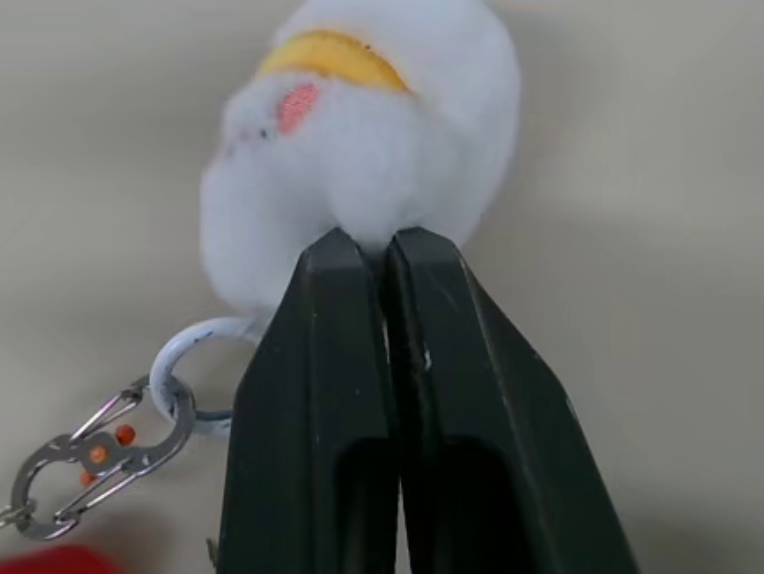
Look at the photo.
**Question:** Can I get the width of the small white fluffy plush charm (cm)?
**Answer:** My estimate is 5.3 cm.

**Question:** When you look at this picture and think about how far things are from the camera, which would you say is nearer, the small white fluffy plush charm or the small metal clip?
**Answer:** The nearer one is the small white fluffy plush charm.

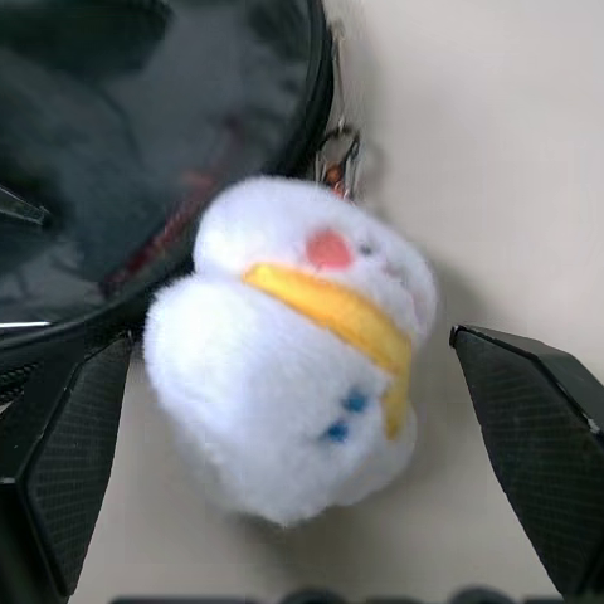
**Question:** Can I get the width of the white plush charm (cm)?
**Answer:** My estimate is 4.8 cm.

